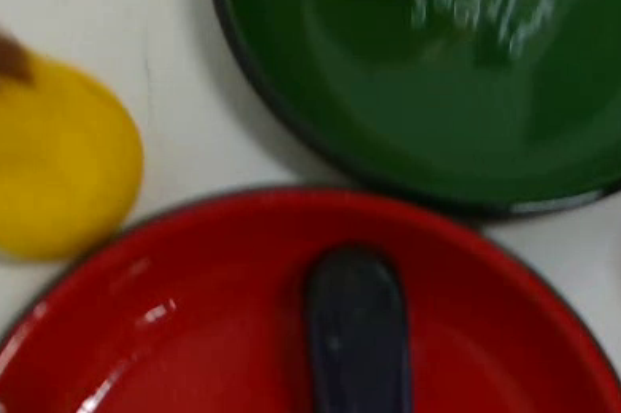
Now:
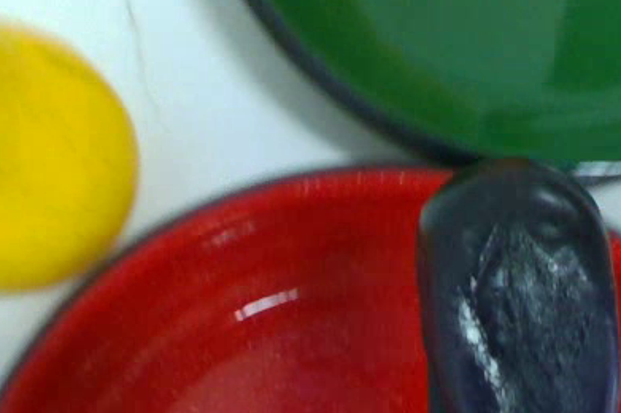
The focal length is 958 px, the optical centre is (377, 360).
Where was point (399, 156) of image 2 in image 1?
[344, 182]
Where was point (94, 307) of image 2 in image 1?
[97, 272]
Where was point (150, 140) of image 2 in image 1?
[151, 155]
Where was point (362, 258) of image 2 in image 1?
[310, 258]
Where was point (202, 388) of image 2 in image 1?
[173, 350]
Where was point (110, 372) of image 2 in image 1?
[102, 327]
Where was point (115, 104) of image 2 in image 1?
[129, 121]
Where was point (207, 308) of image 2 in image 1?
[184, 286]
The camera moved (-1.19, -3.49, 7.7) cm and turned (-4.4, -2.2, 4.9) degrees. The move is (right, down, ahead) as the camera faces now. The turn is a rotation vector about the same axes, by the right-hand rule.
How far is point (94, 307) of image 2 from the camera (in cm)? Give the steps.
Same point in image 1: (97, 272)
Lens distortion: small
With the camera's turn undone = (97, 272) rotated by (4.4, 2.2, -4.9) degrees = (125, 221)
Disparity in y = 221 − 307 = -86 px
Pixels from centre = 221 − 360 = -139 px
Depth = (focal length × move down − pixels from centre × move ahead) ÷ disparity = (958 × (-3.49) − (-139) × 7.7) ÷ (-86) = (-3343.42 − (-1070.3)) ÷ (-86) = -2273.12 ÷ (-86) = 26.4 cm
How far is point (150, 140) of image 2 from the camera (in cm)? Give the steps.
Same point in image 1: (151, 155)
Lens distortion: small
With the camera's turn undone = (151, 155) rotated by (4.4, 2.2, -4.9) degrees = (166, 98)
Disparity in y = 98 − 140 = -42 px
Pixels from centre = 98 − 360 = -262 px
Depth = (focal length × move down − pixels from centre × move ahead) ÷ disparity = (958 × (-3.49) − (-262) × 7.7) ÷ (-42) = (-3343.42 − (-2017.4)) ÷ (-42) = -1326.02 ÷ (-42) = 31.6 cm
